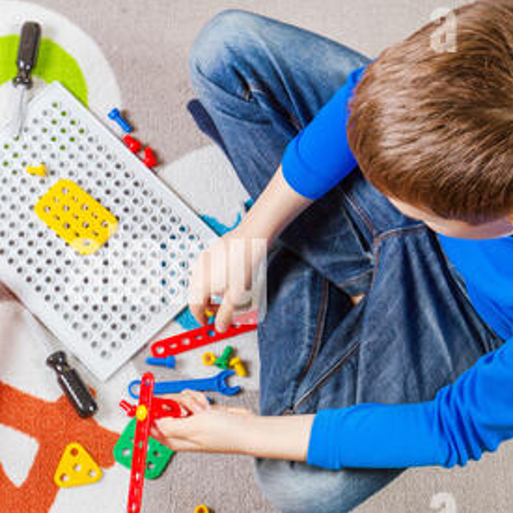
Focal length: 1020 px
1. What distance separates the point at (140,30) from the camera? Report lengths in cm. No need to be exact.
113 centimeters
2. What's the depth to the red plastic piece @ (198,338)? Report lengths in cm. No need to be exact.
108 centimeters
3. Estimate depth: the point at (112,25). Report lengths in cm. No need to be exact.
113 centimeters
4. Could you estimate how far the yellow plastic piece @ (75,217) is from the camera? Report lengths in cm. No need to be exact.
108 centimeters
